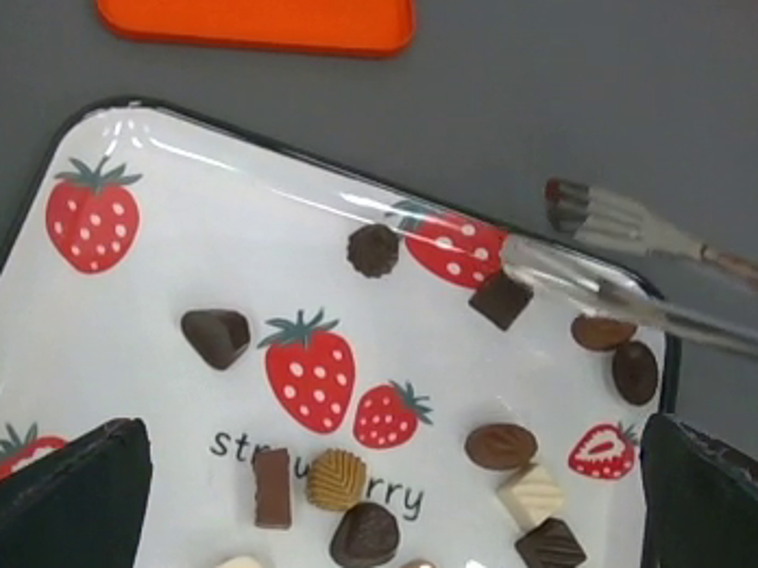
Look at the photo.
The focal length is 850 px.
Turning the image 90 degrees counterclockwise, in which half would the white strawberry tray at (x=162, y=216) land, top or bottom?
A. bottom B. top
A
Where should a robot be, right or left of the white strawberry tray at (x=162, y=216), to push it away from the side edge of the picture it's nearest?
A. right B. left
B
